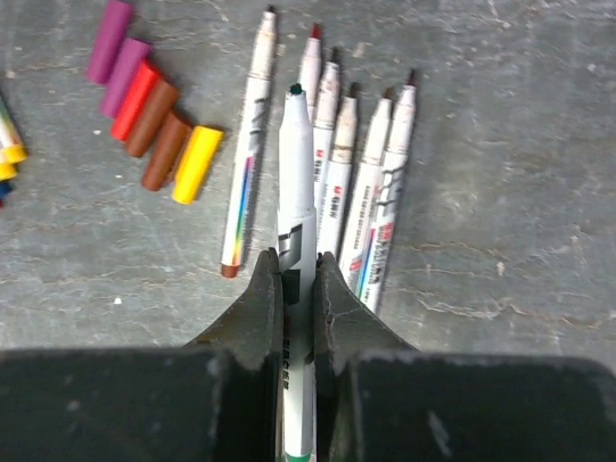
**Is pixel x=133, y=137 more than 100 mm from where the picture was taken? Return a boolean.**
True

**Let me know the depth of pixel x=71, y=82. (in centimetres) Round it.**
23 cm.

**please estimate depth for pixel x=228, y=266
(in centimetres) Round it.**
23 cm.

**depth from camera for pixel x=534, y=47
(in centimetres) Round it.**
18 cm.

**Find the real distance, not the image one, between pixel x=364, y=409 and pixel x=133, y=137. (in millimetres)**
211 mm.

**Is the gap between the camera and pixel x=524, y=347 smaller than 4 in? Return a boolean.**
False

